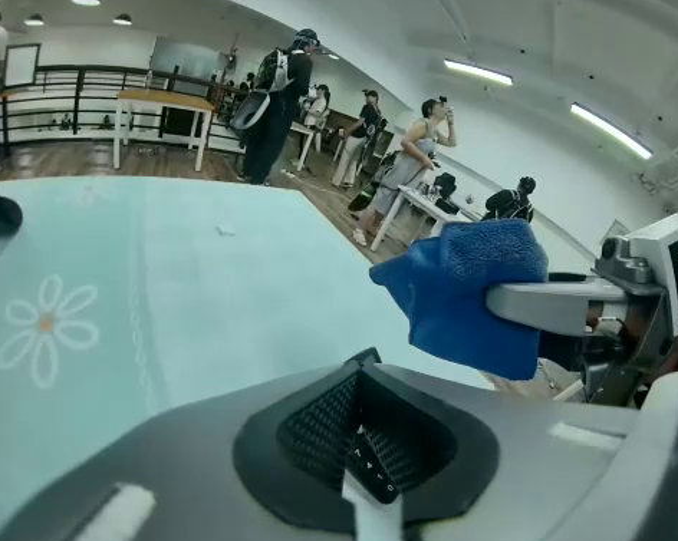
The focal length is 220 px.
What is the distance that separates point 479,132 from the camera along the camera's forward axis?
337.0 centimetres

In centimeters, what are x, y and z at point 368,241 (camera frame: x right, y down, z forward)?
(33.6, -33.1, 245.0)

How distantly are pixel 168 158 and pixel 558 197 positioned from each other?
19.720ft

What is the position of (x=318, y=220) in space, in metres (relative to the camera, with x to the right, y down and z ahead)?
(-0.061, -0.145, 0.616)

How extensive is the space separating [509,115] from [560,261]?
2.980 m

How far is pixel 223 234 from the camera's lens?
402 mm

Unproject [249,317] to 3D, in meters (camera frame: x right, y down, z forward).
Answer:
(-0.124, 0.066, 0.290)

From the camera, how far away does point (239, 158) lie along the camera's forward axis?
2935mm

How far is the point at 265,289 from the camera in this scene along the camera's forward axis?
13.44 inches

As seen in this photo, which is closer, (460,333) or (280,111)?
(460,333)

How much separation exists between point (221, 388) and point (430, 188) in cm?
209.9

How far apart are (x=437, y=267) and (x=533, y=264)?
75 millimetres

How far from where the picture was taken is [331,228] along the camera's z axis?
60.5 centimetres

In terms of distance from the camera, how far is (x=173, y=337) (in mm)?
221

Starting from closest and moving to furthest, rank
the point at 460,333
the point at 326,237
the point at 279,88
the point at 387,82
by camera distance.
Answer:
the point at 460,333, the point at 326,237, the point at 279,88, the point at 387,82

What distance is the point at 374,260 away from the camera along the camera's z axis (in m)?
2.177

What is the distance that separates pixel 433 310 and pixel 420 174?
2.109 m

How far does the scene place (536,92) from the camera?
208.8 centimetres

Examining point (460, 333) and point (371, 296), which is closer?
point (460, 333)

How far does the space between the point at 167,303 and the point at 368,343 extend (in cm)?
29.3

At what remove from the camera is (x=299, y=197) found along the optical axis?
700mm

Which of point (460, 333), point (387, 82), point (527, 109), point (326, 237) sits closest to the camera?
point (460, 333)

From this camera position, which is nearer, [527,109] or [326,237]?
[326,237]
